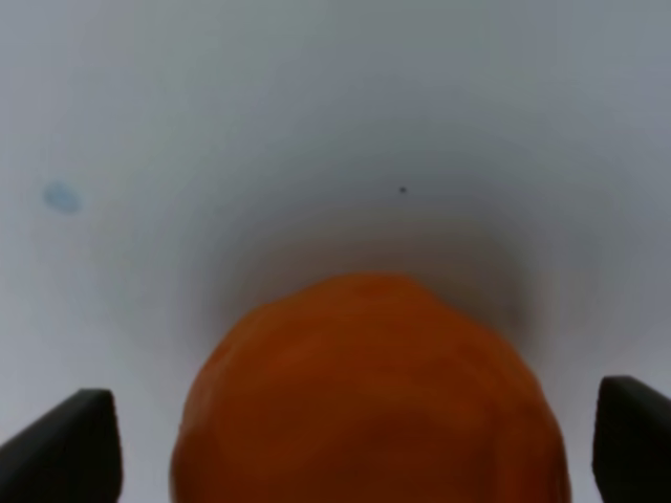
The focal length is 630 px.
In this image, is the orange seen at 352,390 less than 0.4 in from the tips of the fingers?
no
